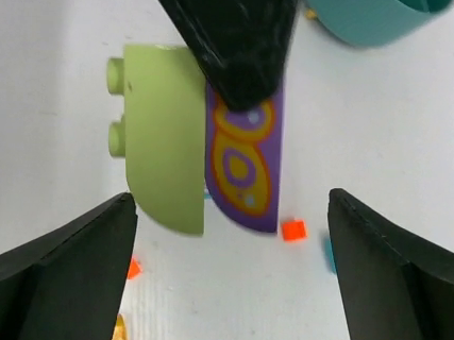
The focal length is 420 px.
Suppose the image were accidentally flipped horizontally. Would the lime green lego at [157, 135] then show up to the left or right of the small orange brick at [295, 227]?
right

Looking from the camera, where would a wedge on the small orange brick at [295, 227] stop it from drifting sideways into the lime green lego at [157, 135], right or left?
left

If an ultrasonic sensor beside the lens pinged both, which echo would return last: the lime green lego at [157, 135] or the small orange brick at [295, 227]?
the small orange brick

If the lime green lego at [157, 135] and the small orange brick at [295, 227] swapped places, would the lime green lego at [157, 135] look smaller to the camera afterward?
yes

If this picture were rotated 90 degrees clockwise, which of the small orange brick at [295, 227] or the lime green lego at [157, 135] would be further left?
the small orange brick

